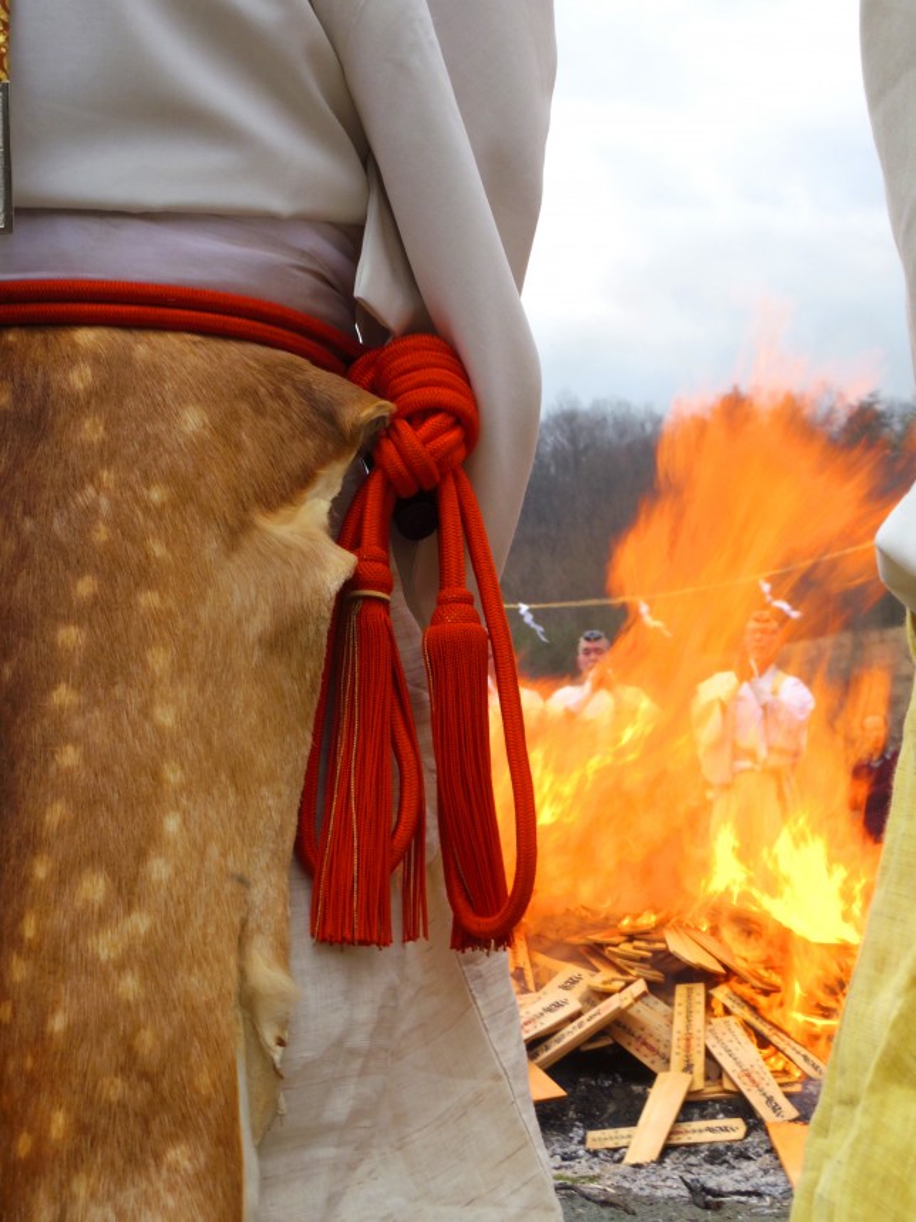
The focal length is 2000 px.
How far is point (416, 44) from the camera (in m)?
1.99
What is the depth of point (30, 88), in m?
1.96
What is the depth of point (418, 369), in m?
2.03
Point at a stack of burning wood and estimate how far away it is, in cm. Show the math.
Position in the image: (666, 1032)
Edge pixels: (512, 952), (802, 1125)
Apparent size = sqrt((802 - 512)**2 + (1125 - 952)**2) = 338 px
Physical size ~ 65.0 cm
Distance = focal length * physical size / apparent size = 2000 * 65.0 / 338 = 384.6 cm
